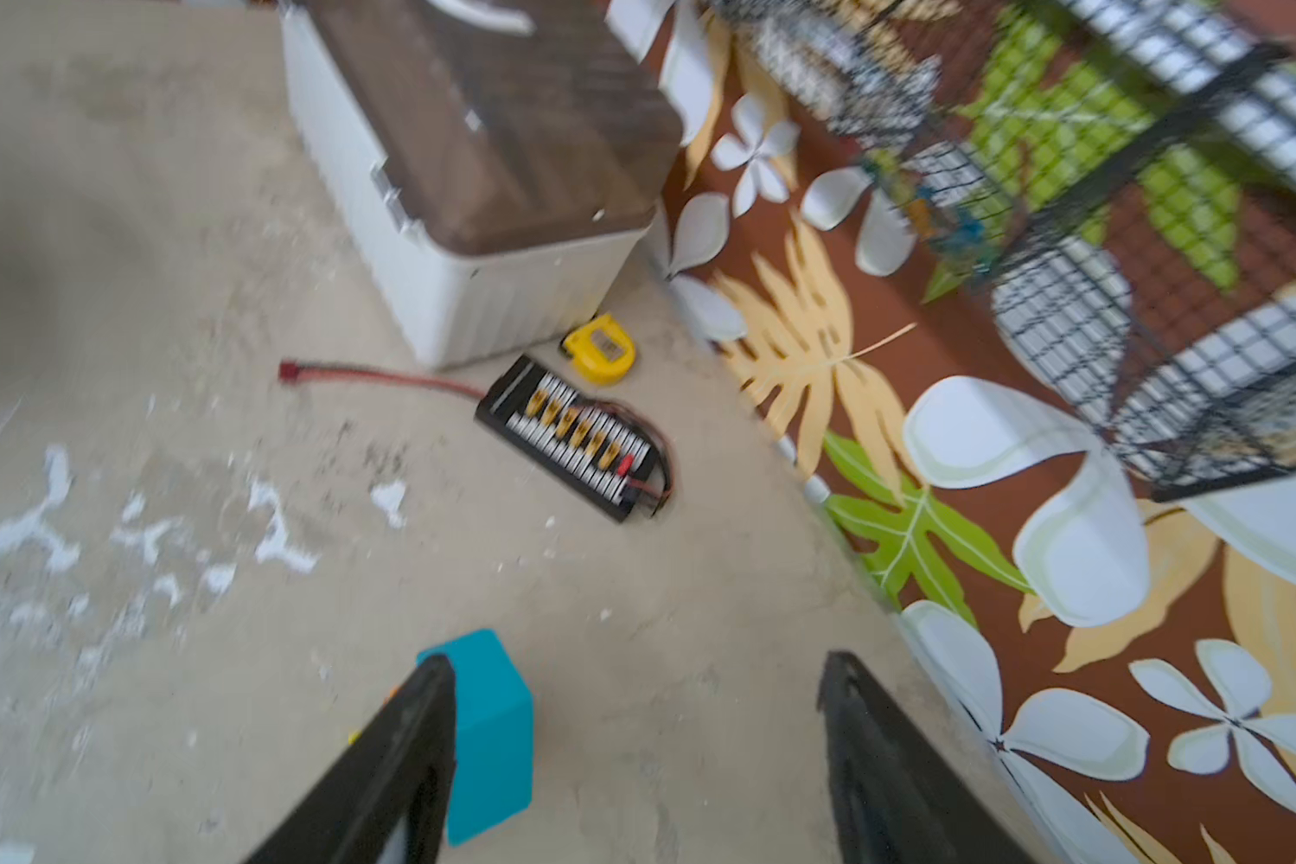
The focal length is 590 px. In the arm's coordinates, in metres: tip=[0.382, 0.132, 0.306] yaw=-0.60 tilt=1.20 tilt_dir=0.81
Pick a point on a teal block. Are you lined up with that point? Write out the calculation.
Teal block: at (492, 792)
Spot straight below the gripper: (465, 787)
Offset right in the picture ≈ 0.011 m
Offset up in the picture ≈ 0.000 m
Picture right, in the arm's axes = (cos(yaw), sin(yaw)) = (cos(-0.60), sin(-0.60)) = (0.825, -0.565)
Picture up, in the arm's axes = (-sin(yaw), cos(yaw)) = (0.565, 0.825)
Move = offset right × picture right + offset up × picture up = 0.011 × (0.825, -0.565) + 0.000 × (0.565, 0.825) = (0.009, -0.006) m
New position = tip + move = (0.382, 0.132) + (0.009, -0.006) = (0.391, 0.126) m
Length of the move = √(0.009² + (-0.006)²) = 0.011 m
Lined up (within 0.02 m)? 0.011 < 0.02, so yes
